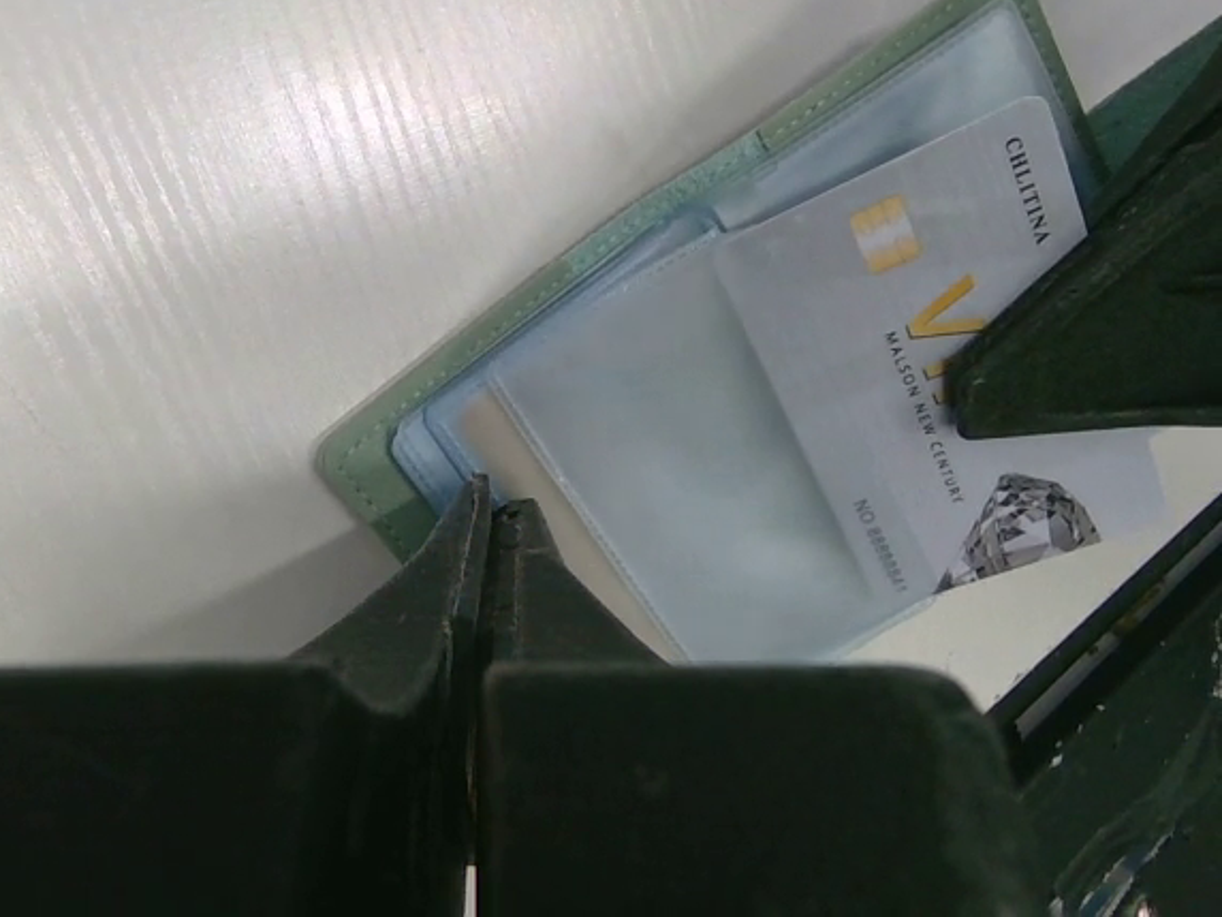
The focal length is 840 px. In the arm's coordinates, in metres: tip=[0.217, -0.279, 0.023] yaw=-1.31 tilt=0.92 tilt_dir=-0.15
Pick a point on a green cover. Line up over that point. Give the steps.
Green cover: pixel (355, 462)
Going straight down, the gripper lands at: (482, 509)
Error right in the image ≈ -0.024 m
Error up in the image ≈ 0.011 m
Image right, in the arm's axes = (cos(yaw), sin(yaw)) = (cos(-1.31), sin(-1.31)) = (0.258, -0.966)
Image up, in the arm's axes = (-sin(yaw), cos(yaw)) = (0.966, 0.258)
Move = error right · image right + error up · image up = -0.024 · (0.258, -0.966) + 0.011 · (0.966, 0.258) = (0.004, 0.026) m
Goal = tip + move = (0.217, -0.279) + (0.004, 0.026) = (0.221, -0.253) m
Length of the move = √(0.004² + 0.026²) = 0.026 m
Lined up already (within 0.02 m)? 0.026 ≥ 0.02, so no
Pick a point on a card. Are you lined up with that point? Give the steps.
Card: pixel (868, 285)
Going straight down, the gripper lands at: (482, 509)
Error right in the image ≈ 0.055 m
Error up in the image ≈ 0.041 m
Image right, in the arm's axes = (cos(yaw), sin(yaw)) = (cos(-1.31), sin(-1.31)) = (0.258, -0.966)
Image up, in the arm's axes = (-sin(yaw), cos(yaw)) = (0.966, 0.258)
Move = error right · image right + error up · image up = 0.055 · (0.258, -0.966) + 0.041 · (0.966, 0.258) = (0.054, -0.043) m
Goal = tip + move = (0.217, -0.279) + (0.054, -0.043) = (0.271, -0.322) m
Length of the move = √(0.054² + (-0.043)²) = 0.069 m
Lined up (within 0.02 m)? 0.069 ≥ 0.02, so no
